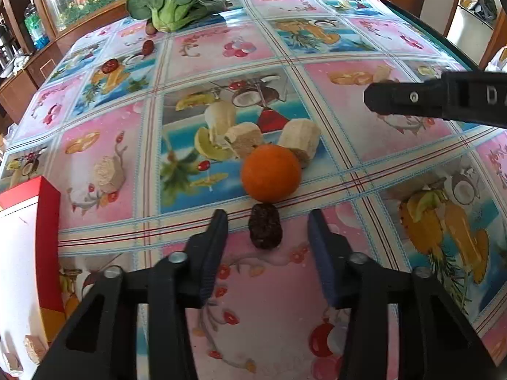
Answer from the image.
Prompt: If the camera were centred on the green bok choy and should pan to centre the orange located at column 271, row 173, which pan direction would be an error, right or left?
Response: left

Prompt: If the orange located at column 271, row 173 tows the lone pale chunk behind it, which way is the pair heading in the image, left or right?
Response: right

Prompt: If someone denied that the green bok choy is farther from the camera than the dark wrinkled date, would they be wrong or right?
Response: wrong

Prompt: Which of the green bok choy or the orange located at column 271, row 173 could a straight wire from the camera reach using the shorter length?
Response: the orange

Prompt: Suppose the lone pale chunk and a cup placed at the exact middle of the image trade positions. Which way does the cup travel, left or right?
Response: left

